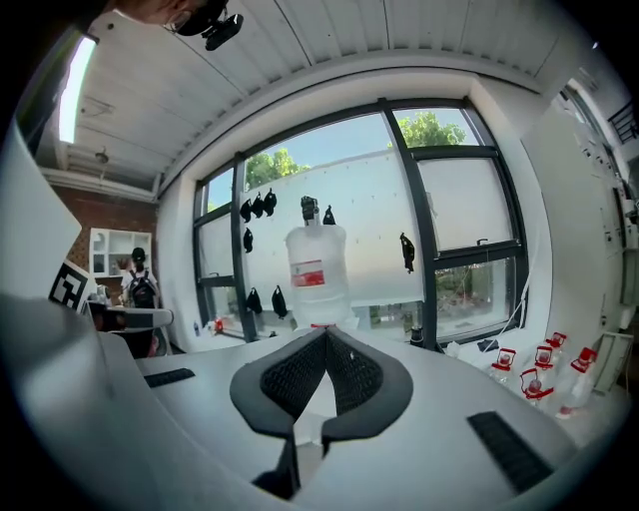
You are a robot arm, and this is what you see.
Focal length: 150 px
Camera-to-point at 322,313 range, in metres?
0.60m
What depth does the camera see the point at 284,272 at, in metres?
1.34m
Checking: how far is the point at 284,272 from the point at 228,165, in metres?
1.62m
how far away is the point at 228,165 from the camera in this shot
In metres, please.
1.59m
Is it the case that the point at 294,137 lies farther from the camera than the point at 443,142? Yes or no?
yes
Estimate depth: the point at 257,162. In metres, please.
1.50m
